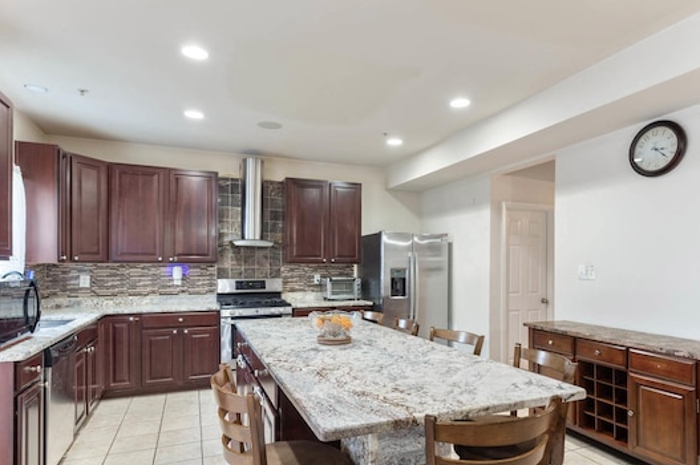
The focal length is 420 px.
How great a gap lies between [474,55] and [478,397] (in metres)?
2.22

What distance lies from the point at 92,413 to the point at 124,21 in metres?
3.30

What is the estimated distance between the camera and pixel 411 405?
4.51 ft

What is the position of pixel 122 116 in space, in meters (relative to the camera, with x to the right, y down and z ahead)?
(-2.11, -1.08, 4.09)

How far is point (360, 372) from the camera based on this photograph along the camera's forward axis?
1.80 metres

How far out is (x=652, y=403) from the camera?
8.19 feet

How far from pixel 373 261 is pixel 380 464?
3.91 metres

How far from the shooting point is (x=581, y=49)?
8.73ft

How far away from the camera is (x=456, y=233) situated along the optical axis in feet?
18.0

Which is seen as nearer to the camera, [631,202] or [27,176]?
[631,202]

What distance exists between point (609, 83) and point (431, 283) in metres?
3.15

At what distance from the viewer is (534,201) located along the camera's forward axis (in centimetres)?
515

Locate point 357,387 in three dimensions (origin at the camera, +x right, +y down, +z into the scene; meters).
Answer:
(0.03, 0.60, 1.59)

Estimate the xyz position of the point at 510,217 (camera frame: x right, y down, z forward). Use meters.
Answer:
(1.96, -0.18, 5.02)

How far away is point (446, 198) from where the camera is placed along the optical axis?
5.76 m

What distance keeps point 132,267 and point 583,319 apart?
187 inches

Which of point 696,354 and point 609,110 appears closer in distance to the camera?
point 696,354

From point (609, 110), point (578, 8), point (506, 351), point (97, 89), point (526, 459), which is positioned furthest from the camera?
point (506, 351)

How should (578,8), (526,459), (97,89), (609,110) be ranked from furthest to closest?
(97,89) → (609,110) → (578,8) → (526,459)

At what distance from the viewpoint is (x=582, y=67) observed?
289 cm

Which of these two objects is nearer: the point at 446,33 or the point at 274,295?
the point at 446,33

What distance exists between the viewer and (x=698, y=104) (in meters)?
2.78

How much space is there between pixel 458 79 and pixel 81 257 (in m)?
3.93
